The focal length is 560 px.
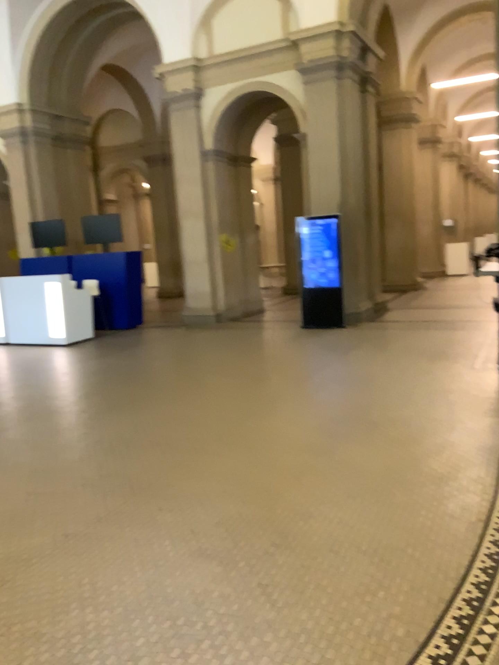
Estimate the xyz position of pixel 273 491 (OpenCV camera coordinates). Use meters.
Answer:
(0.13, 0.93, 3.22)

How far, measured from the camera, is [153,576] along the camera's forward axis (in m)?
2.45

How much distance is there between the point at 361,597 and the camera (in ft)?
7.28

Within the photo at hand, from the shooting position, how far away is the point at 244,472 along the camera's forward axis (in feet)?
11.5

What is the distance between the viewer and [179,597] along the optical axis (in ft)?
7.54

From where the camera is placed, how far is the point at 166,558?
2.59m

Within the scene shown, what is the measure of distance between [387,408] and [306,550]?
86.3 inches

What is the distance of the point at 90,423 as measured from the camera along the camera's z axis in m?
4.67

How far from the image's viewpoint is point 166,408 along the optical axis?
498 centimetres

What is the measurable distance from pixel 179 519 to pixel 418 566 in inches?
48.5

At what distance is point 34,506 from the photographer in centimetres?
322

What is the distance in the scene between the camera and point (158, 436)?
4262mm

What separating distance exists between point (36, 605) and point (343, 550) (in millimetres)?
1342

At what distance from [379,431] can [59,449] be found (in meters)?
2.36

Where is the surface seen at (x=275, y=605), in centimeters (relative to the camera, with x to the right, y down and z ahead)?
(10, 109, 220)

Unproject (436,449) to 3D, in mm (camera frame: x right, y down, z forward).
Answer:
(1217, 778, 3643)
